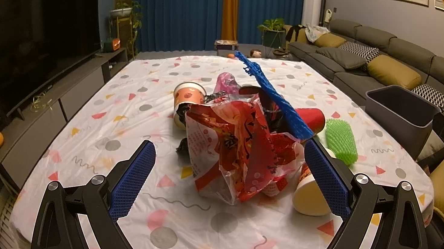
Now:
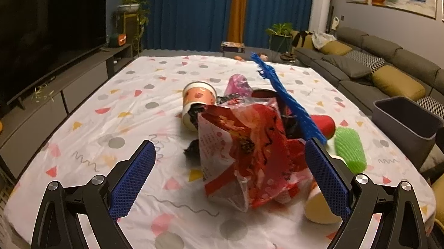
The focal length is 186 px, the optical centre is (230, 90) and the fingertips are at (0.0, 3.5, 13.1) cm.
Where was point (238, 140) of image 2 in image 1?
[223, 137]
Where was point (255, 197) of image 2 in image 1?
[241, 190]
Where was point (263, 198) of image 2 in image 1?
[250, 191]
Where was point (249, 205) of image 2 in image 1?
[235, 198]
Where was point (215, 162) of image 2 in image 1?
[203, 159]
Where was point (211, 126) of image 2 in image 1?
[197, 124]
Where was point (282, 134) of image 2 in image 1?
[265, 129]
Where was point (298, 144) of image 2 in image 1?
[284, 138]
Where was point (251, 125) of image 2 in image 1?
[233, 121]
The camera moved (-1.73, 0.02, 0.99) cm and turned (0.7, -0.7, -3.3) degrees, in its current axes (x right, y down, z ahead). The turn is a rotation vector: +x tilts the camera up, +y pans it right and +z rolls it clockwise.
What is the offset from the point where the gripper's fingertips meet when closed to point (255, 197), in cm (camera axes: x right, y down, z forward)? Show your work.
Match in image 1: (241, 190)
Lens distortion: too large to triangulate
Depth ≈ 17.0 cm
Right of the camera ≈ 2.6 cm
Down from the camera ≈ 11.2 cm
Offset = (right, down, depth) - fingertips = (2.6, 11.2, 17.0) - (0.0, 3.5, 13.1) = (2.6, 7.7, 3.9) cm
Between the fingers? no
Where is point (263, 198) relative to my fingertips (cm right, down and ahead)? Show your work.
Match in image 1: (250, 191)
Lens distortion: too large to triangulate
Depth ≈ 17.6 cm
Right of the camera ≈ 3.6 cm
Down from the camera ≈ 11.8 cm
Offset = (right, down, depth) - fingertips = (3.6, 11.8, 17.6) - (0.0, 3.5, 13.1) = (3.6, 8.3, 4.5) cm
Between the fingers? no
